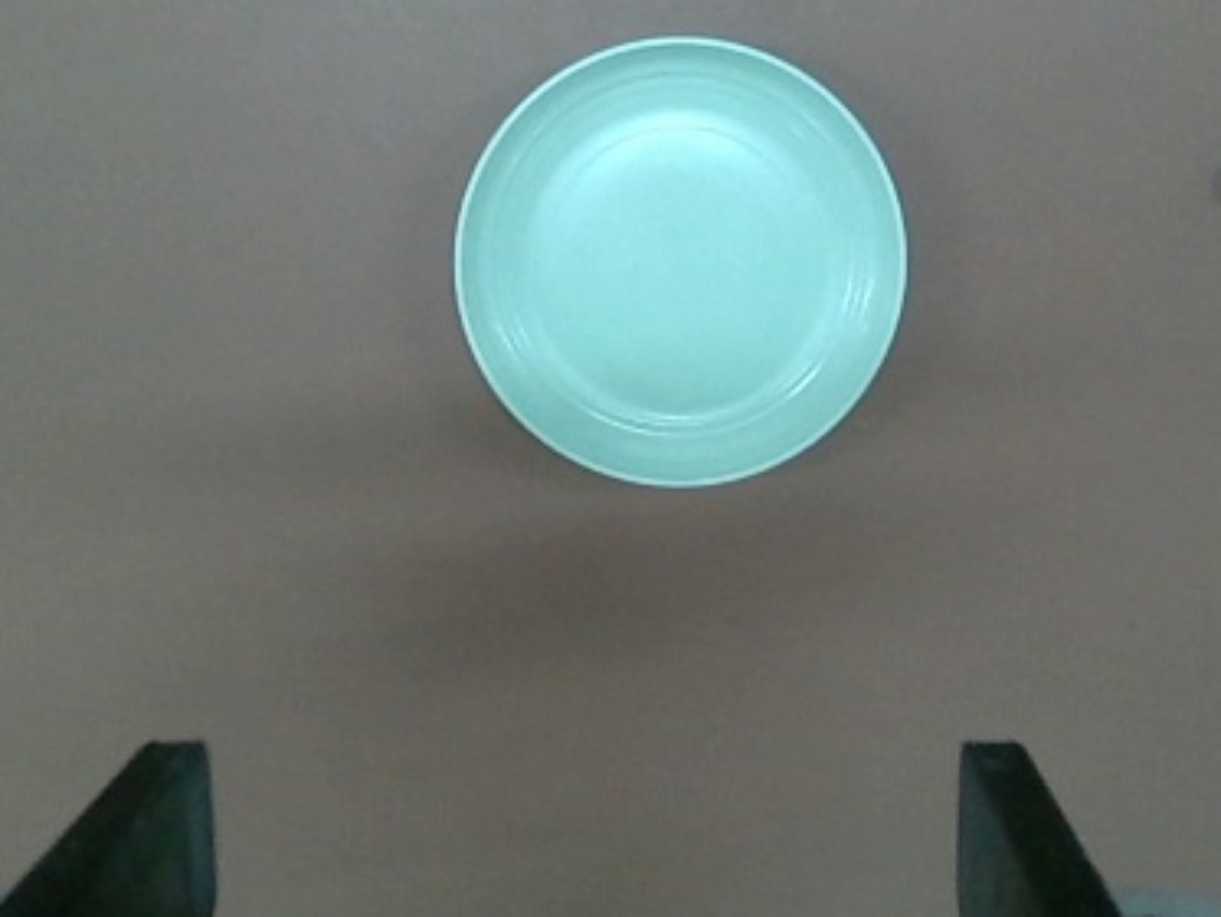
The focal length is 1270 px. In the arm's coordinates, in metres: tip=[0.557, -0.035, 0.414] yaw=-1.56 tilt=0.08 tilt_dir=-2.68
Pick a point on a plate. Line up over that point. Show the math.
Plate: pixel (682, 227)
Spot straight below the gripper: (614, 282)
Offset right in the image ≈ 0.031 m
Offset up in the image ≈ 0.024 m
Image right, in the arm's axes = (cos(yaw), sin(yaw)) = (cos(-1.56), sin(-1.56)) = (0.011, -1.000)
Image up, in the arm's axes = (-sin(yaw), cos(yaw)) = (1.000, 0.011)
Move = offset right · image right + offset up · image up = 0.031 · (0.011, -1.000) + 0.024 · (1.000, 0.011) = (0.024, -0.031) m
New position = tip + move = (0.557, -0.035) + (0.024, -0.031) = (0.581, -0.066) m
Length of the move = √(0.024² + (-0.031)²) = 0.039 m
Lined up already (within 0.02 m)? 0.039 ≥ 0.02, so no
